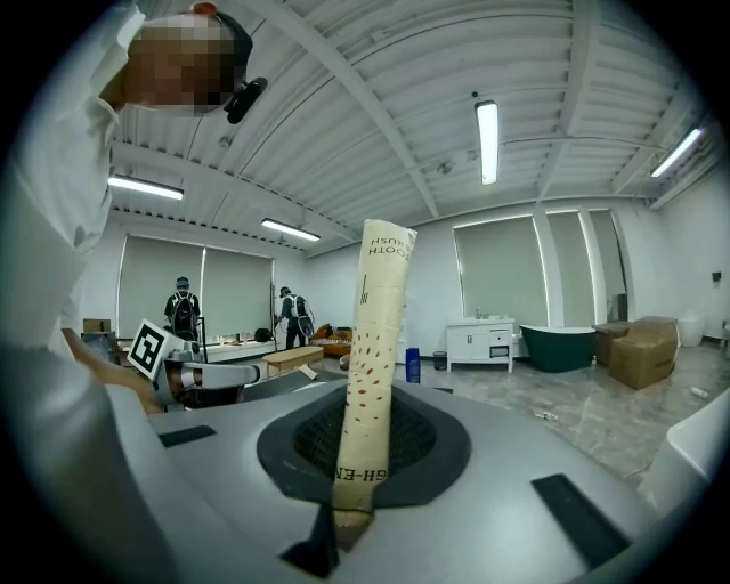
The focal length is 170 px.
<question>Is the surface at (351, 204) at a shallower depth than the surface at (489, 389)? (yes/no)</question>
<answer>No.</answer>
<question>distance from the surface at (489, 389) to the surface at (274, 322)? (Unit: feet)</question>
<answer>Around 15.5 feet.</answer>
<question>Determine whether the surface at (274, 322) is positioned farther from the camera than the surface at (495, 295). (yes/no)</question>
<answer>Yes.</answer>
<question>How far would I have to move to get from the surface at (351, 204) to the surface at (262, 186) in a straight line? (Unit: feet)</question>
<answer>Around 4.9 feet.</answer>
